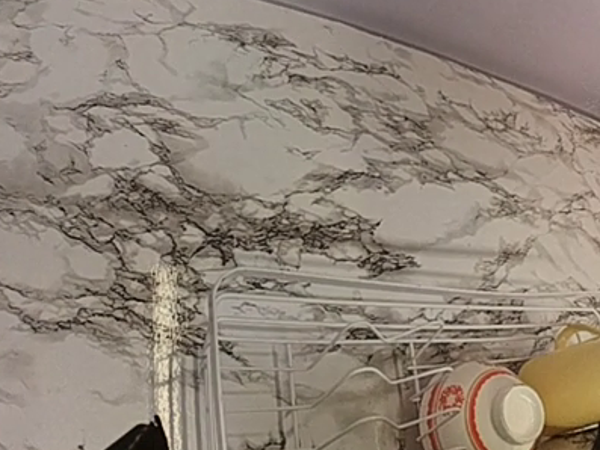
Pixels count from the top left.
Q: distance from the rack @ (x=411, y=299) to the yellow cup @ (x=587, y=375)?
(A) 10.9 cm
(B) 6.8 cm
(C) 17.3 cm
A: (C) 17.3 cm
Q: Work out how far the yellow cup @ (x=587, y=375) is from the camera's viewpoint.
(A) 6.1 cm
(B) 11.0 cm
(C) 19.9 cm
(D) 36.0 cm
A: (D) 36.0 cm
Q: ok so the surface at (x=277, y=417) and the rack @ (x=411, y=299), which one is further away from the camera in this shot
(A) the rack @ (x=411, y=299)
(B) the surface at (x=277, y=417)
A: (A) the rack @ (x=411, y=299)
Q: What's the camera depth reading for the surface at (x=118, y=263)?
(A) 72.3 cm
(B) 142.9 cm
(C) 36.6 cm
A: (C) 36.6 cm
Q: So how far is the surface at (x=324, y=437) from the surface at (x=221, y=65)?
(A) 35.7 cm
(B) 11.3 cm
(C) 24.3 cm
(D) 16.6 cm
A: (A) 35.7 cm
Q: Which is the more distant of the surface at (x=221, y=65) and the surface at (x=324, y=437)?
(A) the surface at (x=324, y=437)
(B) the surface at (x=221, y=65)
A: (B) the surface at (x=221, y=65)
